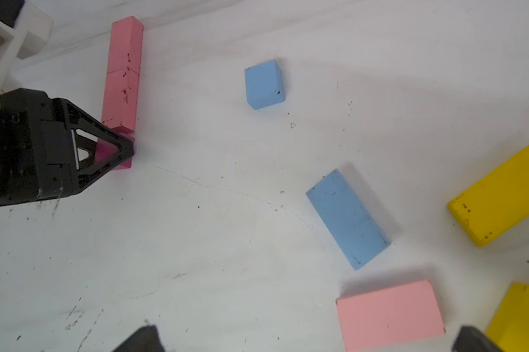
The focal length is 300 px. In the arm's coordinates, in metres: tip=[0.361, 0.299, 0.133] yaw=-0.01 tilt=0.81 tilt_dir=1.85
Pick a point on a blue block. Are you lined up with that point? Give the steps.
Blue block: at (361, 239)
Where the gripper would land if it went straight down: (353, 312)
Offset right in the picture ≈ 0.008 m
Offset up in the picture ≈ 0.043 m
Picture right, in the arm's axes = (cos(yaw), sin(yaw)) = (cos(-0.01), sin(-0.01)) = (1.000, -0.010)
Picture up, in the arm's axes = (-sin(yaw), cos(yaw)) = (0.010, 1.000)
Move = offset right · picture right + offset up · picture up = 0.008 · (1.000, -0.010) + 0.043 · (0.010, 1.000) = (0.008, 0.043) m
New position = tip + move = (0.361, 0.299) + (0.008, 0.043) = (0.369, 0.342) m
Length of the move = √(0.008² + 0.043²) = 0.044 m
Lined up (within 0.02 m)? 0.044 ≥ 0.02, so no
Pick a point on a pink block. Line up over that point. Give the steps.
Pink block: at (394, 315)
Where the gripper would land if it went straight down: (353, 312)
Offset right in the picture ≈ 0.025 m
Offset up in the picture ≈ 0.000 m
Picture right, in the arm's axes = (cos(yaw), sin(yaw)) = (cos(-0.01), sin(-0.01)) = (1.000, -0.010)
Picture up, in the arm's axes = (-sin(yaw), cos(yaw)) = (0.010, 1.000)
Move = offset right · picture right + offset up · picture up = 0.025 · (1.000, -0.010) + 0.000 · (0.010, 1.000) = (0.025, 0.000) m
New position = tip + move = (0.361, 0.299) + (0.025, 0.000) = (0.386, 0.299) m
Length of the move = √(0.025² + 0.000²) = 0.025 m
Lined up to begin with (within 0.02 m)? 0.025 ≥ 0.02, so no
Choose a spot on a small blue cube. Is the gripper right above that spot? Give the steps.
Small blue cube: at (264, 90)
Where the gripper would land if it went straight down: (353, 312)
Offset right in the picture ≈ -0.066 m
Offset up in the picture ≈ 0.157 m
Picture right, in the arm's axes = (cos(yaw), sin(yaw)) = (cos(-0.01), sin(-0.01)) = (1.000, -0.010)
Picture up, in the arm's axes = (-sin(yaw), cos(yaw)) = (0.010, 1.000)
Move = offset right · picture right + offset up · picture up = -0.066 · (1.000, -0.010) + 0.157 · (0.010, 1.000) = (-0.064, 0.158) m
New position = tip + move = (0.361, 0.299) + (-0.064, 0.158) = (0.297, 0.457) m
Length of the move = √((-0.064)² + 0.158²) = 0.170 m
Lined up (within 0.02 m)? 0.170 ≥ 0.02, so no
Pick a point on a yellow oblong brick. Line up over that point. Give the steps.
Yellow oblong brick: at (527, 181)
Where the gripper would land if it went straight down: (353, 312)
Offset right in the picture ≈ 0.106 m
Offset up in the picture ≈ 0.072 m
Picture right, in the arm's axes = (cos(yaw), sin(yaw)) = (cos(-0.01), sin(-0.01)) = (1.000, -0.010)
Picture up, in the arm's axes = (-sin(yaw), cos(yaw)) = (0.010, 1.000)
Move = offset right · picture right + offset up · picture up = 0.106 · (1.000, -0.010) + 0.072 · (0.010, 1.000) = (0.107, 0.071) m
New position = tip + move = (0.361, 0.299) + (0.107, 0.071) = (0.468, 0.370) m
Length of the move = √(0.107² + 0.071²) = 0.128 m
Lined up to begin with (within 0.02 m)? 0.128 ≥ 0.02, so no
